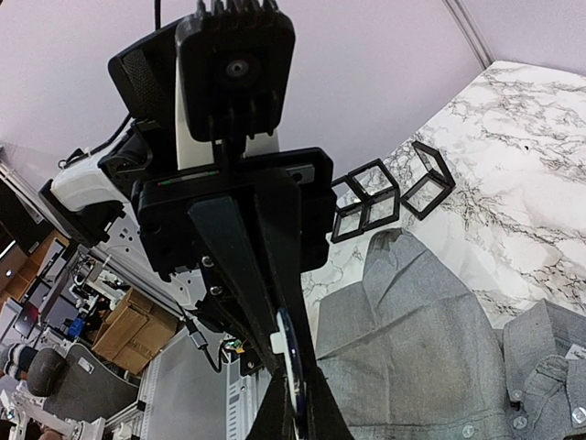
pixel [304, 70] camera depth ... 0.567m
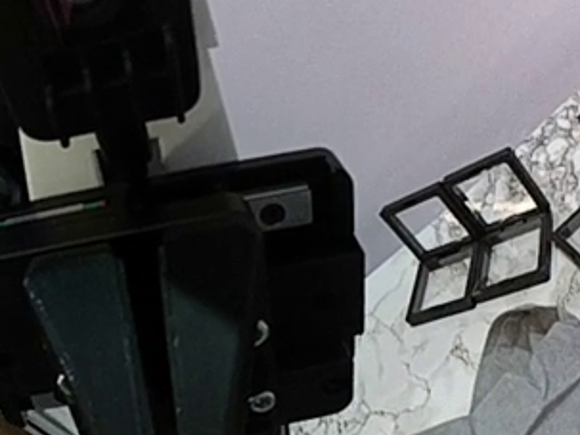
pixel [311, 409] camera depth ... 0.167m
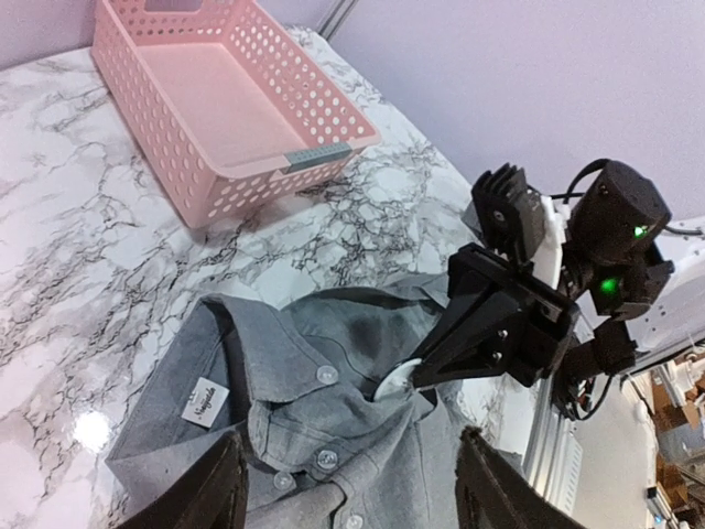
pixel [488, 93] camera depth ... 0.613m
